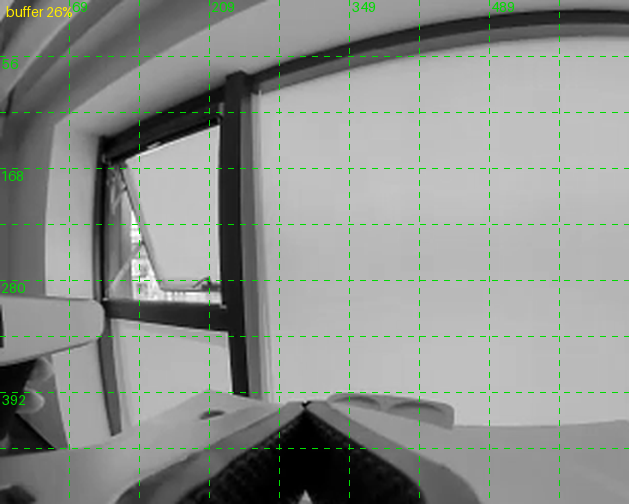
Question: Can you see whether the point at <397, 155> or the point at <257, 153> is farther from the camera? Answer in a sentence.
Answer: In this photo, of the point at <397, 155> and the point at <257, 153>, the more distant one is the point at <257, 153>.

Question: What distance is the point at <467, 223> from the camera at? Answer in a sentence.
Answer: The distance between the lens and the point at <467, 223> is 800mm.

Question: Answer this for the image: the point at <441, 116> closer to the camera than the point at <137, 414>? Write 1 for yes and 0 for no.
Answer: 1

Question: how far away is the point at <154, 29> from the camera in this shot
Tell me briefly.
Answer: Measured from the camera, the point at <154, 29> is 859mm away.

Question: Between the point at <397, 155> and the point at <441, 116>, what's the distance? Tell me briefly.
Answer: The point at <397, 155> and the point at <441, 116> are 173mm apart.

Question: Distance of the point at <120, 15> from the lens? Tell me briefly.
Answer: From the lens, the point at <120, 15> is about 867mm away.

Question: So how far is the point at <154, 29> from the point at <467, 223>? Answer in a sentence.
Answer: distance from the point at <154, 29> to the point at <467, 223> is roughly 1184mm

